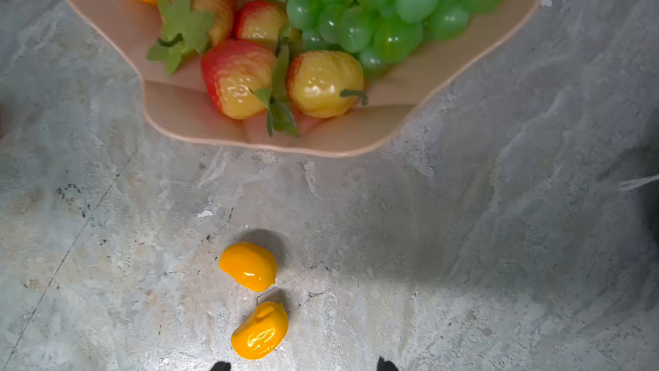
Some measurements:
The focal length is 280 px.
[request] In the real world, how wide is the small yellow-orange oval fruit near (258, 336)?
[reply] 1.0 in.
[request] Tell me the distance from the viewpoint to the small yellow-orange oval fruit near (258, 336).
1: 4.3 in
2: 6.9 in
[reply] 2
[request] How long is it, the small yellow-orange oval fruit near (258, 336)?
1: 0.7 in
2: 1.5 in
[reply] 2
